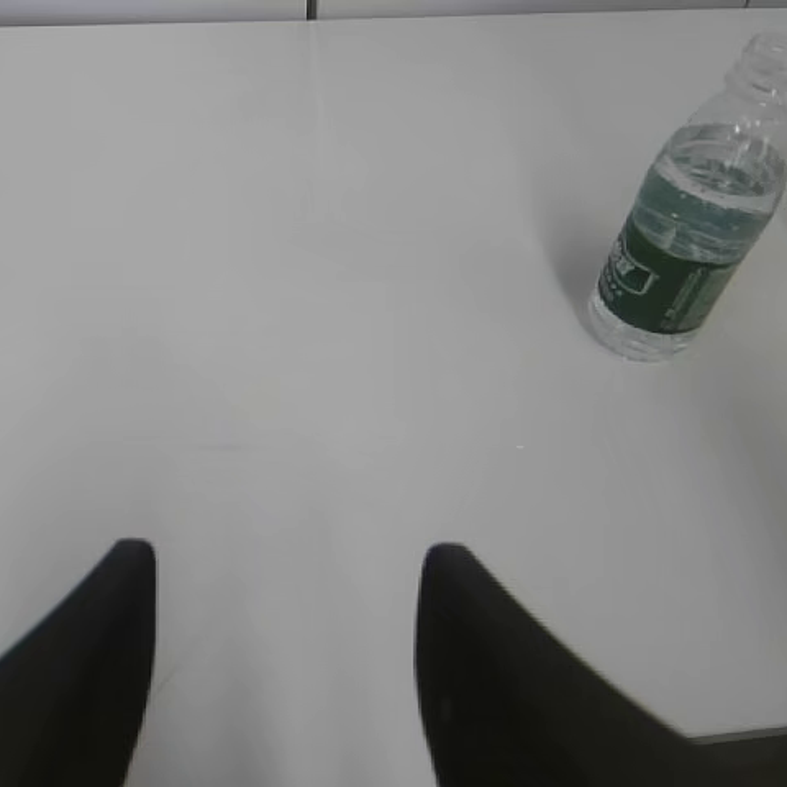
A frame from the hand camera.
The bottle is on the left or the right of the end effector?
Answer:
Going by the photo, right.
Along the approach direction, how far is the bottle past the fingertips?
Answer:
11.0in in the pointing direction.
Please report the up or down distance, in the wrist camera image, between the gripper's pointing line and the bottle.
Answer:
Approximately 0.3in up.
